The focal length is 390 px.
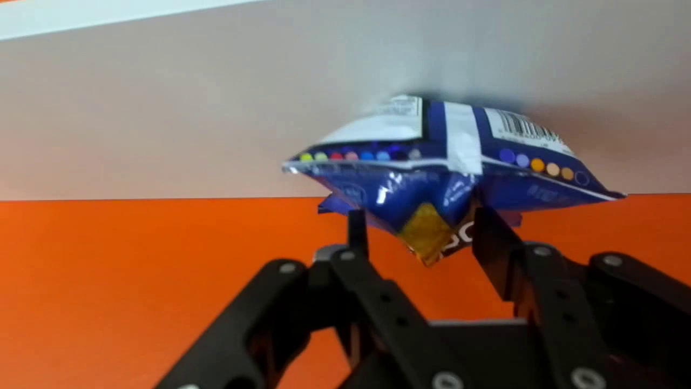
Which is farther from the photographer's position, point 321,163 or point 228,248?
point 228,248

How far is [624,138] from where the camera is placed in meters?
0.22

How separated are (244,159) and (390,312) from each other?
0.22 meters

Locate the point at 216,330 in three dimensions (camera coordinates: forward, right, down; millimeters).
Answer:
(92, -31, 33)

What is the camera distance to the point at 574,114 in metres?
0.20

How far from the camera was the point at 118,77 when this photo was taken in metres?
0.21

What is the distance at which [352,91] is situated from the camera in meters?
0.20

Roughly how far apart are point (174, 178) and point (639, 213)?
0.35m

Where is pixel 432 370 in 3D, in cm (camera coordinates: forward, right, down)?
(7.2, 1.5, 3.3)

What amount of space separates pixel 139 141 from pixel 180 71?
0.329 ft

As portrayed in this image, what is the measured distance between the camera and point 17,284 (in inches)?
15.20

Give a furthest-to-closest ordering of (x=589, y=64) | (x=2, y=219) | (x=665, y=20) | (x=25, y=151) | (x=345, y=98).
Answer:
1. (x=2, y=219)
2. (x=25, y=151)
3. (x=345, y=98)
4. (x=589, y=64)
5. (x=665, y=20)

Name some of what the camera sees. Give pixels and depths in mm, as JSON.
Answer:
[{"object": "bag", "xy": [459, 134], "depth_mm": 162}]

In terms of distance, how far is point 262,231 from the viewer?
340mm

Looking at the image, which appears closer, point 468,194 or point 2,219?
point 468,194

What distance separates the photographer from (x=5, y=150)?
308 millimetres

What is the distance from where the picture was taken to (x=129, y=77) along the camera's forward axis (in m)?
0.20

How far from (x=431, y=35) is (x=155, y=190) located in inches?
11.62
